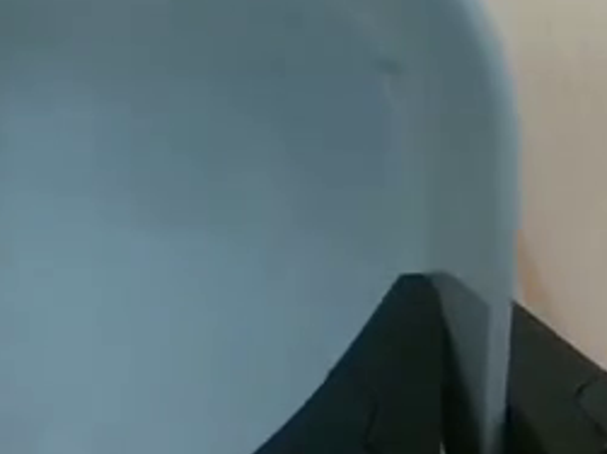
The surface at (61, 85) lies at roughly 6 inches from the camera.
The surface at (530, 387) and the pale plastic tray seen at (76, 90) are 4 inches apart.
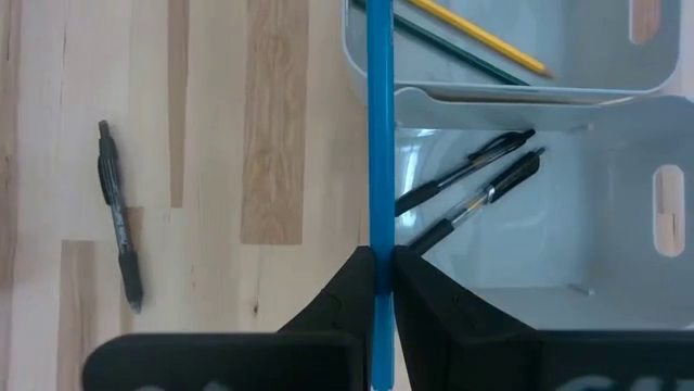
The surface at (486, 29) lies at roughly 11 inches from the camera.
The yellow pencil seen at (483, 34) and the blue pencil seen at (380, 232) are 9 inches apart.
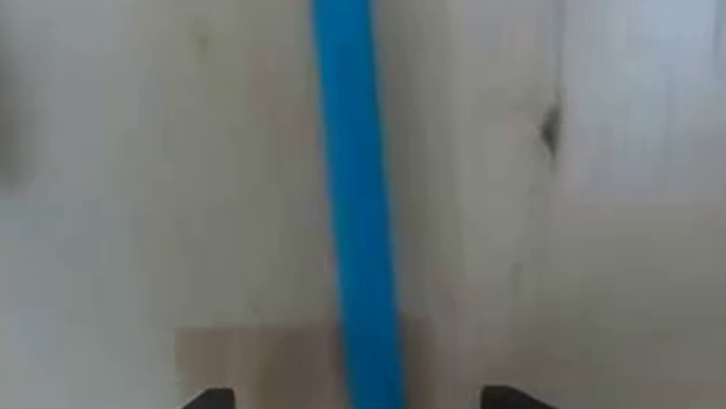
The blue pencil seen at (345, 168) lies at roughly 4 inches from the camera.
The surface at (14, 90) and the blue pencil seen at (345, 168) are 2 inches apart.
